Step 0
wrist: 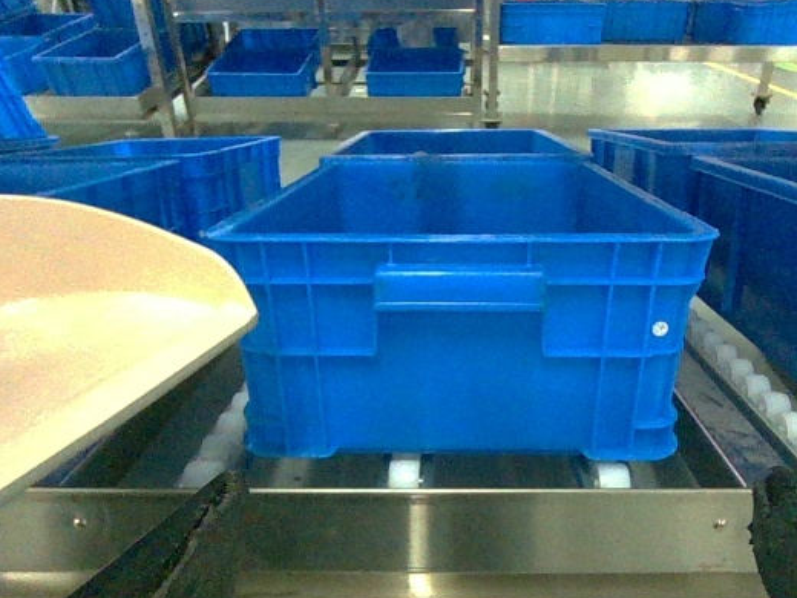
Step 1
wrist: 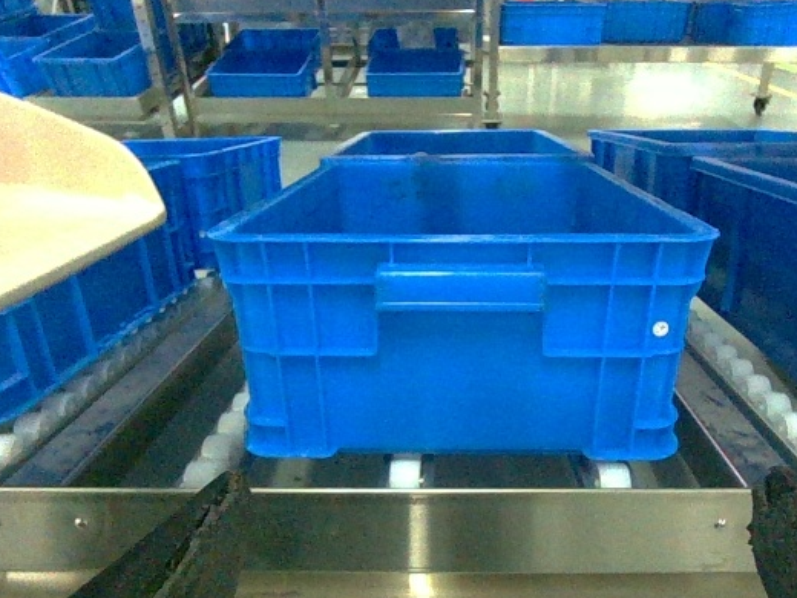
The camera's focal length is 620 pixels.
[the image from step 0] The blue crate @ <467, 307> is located 0.275 metres from the end effector's fingertips.
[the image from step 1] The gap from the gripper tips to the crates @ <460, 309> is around 0.279 metres.
